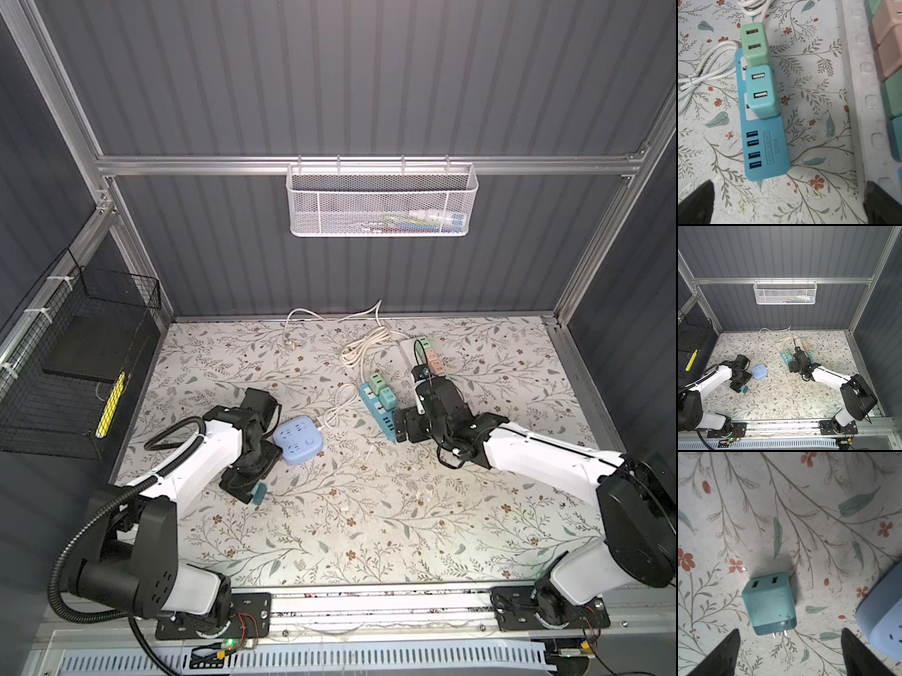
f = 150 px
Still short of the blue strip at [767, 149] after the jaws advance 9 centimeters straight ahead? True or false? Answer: false
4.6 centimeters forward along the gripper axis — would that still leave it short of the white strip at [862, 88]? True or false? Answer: true
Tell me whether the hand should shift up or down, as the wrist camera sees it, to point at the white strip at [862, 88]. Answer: up
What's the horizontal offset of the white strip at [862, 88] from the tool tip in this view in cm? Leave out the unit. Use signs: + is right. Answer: 9.0
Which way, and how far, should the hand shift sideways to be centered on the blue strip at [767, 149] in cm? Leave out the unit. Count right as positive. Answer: -2.3
